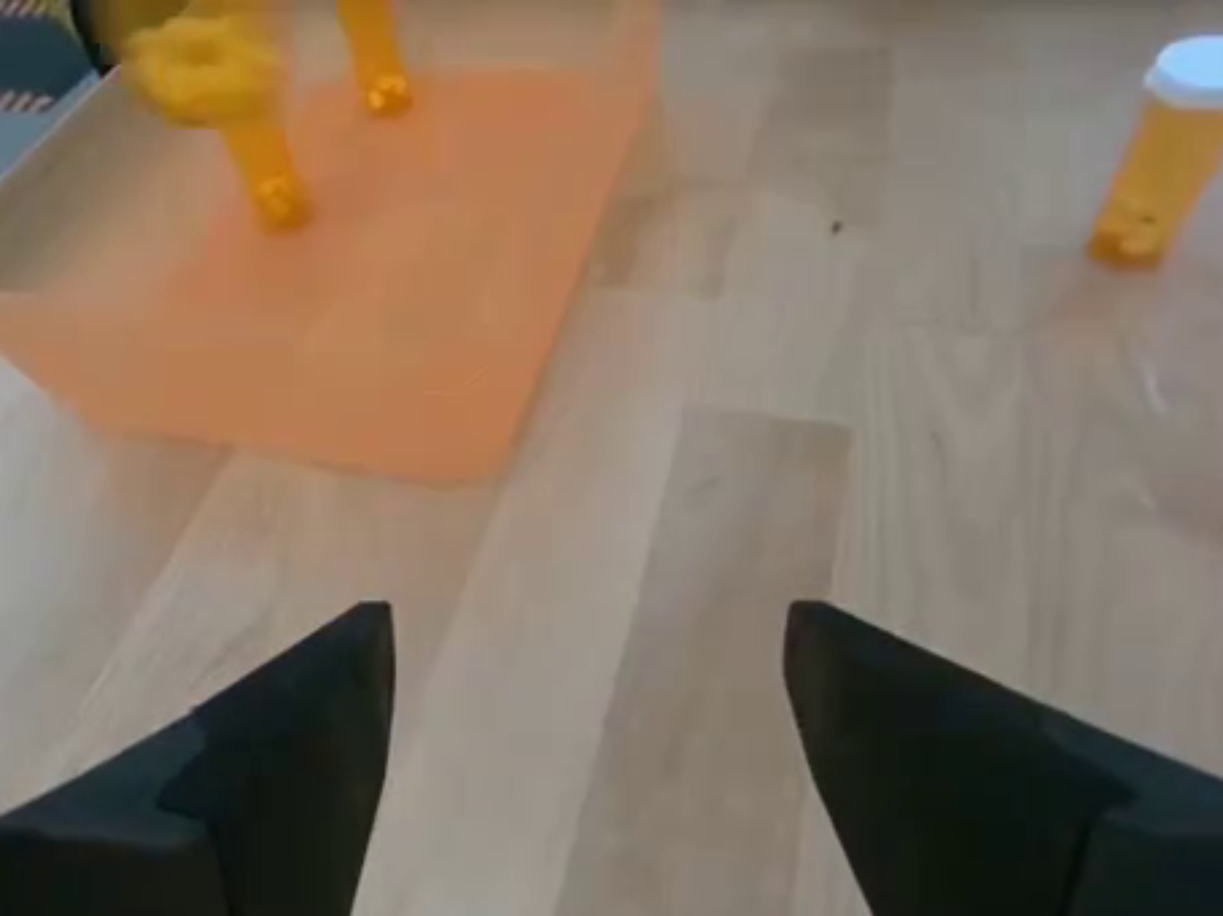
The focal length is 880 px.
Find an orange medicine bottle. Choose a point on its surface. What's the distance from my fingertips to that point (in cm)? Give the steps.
Where the fingertips would meet: pixel (597, 646), depth ≈ 11.0 cm
Orange medicine bottle: pixel (1205, 82), depth ≈ 22.8 cm
Ahead = object depth − fingertip depth = 22.8 − 11.0 = 11.8 cm
Right of the fingertips ≈ 17.2 cm
Down from the fingertips ≈ -12.7 cm
Distance = √(ahead² + right² + down²) = √(11.8² + 17.2² + (-12.7)²) = 24.4 cm
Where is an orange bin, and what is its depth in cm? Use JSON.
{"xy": [278, 346], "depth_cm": 22.0}
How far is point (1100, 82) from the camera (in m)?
0.33
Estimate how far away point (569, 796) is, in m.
0.20
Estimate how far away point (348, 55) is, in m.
0.41
